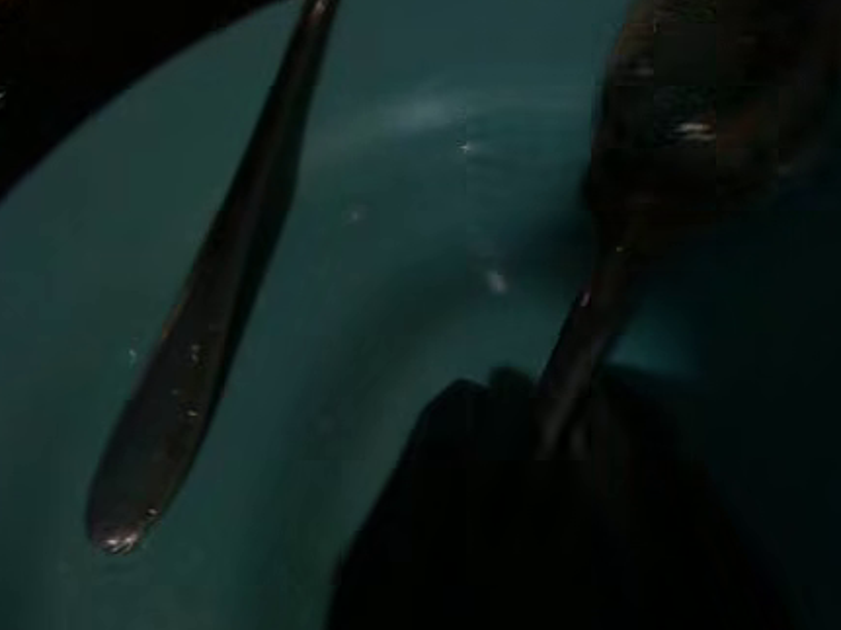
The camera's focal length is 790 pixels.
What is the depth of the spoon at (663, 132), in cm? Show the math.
True size: about 2.6 cm
Edges: (600, 103), (777, 184)
Size in pixels = sqrt((777 - 600)^2 + (184 - 103)^2) = 195 px
Depth = focal length * true size / size in pixels = 790 * 2.6 / 195 = 10.5 cm
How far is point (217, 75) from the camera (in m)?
0.129
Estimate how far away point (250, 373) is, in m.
0.122
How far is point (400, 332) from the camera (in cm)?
12.7
